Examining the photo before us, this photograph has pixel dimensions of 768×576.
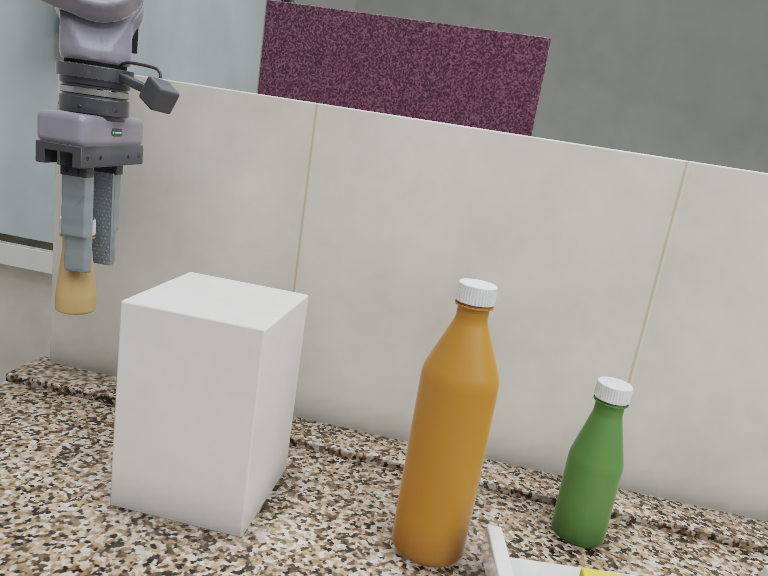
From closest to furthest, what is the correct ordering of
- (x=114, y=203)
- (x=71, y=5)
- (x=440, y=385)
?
(x=440, y=385) → (x=71, y=5) → (x=114, y=203)

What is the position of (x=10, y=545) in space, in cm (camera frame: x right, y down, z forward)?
(-30.7, 21.1, 52.7)

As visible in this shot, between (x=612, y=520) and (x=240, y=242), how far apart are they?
0.53 meters

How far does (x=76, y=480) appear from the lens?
0.63 m

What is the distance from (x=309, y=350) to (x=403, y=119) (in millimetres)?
295

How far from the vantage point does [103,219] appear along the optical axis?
0.68m

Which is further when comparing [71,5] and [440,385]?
[71,5]

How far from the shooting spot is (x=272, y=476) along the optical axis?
64.9 cm

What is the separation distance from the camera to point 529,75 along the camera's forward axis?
3.574 feet

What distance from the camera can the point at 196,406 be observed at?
1.831ft

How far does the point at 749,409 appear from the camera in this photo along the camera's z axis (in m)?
0.71

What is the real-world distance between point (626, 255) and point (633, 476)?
262 millimetres

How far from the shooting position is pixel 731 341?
27.48 inches

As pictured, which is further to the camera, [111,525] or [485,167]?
[485,167]

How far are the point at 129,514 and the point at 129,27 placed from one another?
17.96 inches

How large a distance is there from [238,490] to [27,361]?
125.6cm

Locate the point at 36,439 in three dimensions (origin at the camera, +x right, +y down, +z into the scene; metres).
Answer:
(-0.371, 0.162, 0.685)

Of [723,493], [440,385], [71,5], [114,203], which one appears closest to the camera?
[440,385]

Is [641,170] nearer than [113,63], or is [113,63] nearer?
[113,63]

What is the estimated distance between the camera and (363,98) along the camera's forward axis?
1.14m

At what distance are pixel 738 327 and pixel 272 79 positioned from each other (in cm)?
86.0

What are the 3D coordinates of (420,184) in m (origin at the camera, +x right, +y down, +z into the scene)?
(0.041, -0.116, 0.718)

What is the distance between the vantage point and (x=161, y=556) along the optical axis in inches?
21.34
